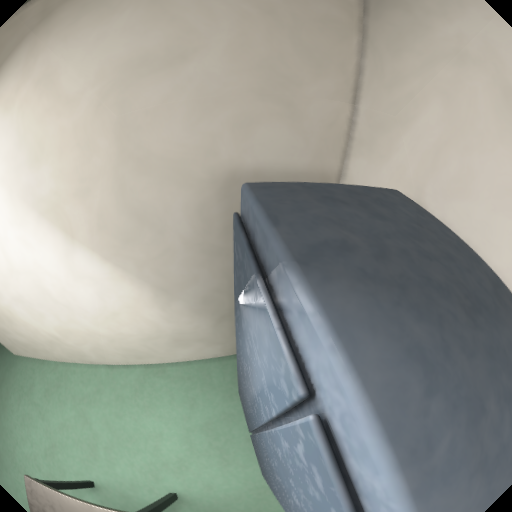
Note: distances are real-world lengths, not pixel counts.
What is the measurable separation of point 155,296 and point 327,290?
1245 millimetres

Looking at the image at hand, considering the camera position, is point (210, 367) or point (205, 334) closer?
point (205, 334)

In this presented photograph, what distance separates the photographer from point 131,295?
1147mm

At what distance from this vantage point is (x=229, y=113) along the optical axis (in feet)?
2.236

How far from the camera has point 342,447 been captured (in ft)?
0.431

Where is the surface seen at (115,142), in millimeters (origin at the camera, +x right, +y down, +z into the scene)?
(-569, -460, 613)

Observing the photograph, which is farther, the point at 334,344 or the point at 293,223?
the point at 293,223

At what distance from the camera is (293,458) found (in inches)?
8.72

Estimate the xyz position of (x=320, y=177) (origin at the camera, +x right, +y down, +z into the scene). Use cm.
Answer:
(33.0, -40.2, 97.2)

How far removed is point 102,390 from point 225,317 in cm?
170.0

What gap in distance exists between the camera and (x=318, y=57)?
565mm

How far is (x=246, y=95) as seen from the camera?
2.118 ft

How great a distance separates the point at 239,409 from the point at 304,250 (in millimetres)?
1954

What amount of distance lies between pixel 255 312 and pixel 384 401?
27.1 centimetres

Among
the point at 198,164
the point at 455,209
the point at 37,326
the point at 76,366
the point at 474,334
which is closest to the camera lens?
the point at 474,334

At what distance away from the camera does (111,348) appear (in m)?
1.487

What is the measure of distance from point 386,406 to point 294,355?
0.421 feet

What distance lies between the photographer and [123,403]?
1401mm

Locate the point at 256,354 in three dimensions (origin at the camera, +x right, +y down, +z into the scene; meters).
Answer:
(0.001, 0.214, 0.415)

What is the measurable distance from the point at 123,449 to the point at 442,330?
2.413 m

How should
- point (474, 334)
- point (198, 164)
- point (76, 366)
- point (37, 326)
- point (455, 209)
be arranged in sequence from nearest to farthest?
point (474, 334)
point (455, 209)
point (198, 164)
point (37, 326)
point (76, 366)

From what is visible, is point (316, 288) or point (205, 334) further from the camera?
point (205, 334)

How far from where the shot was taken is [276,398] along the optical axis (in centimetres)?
28.9
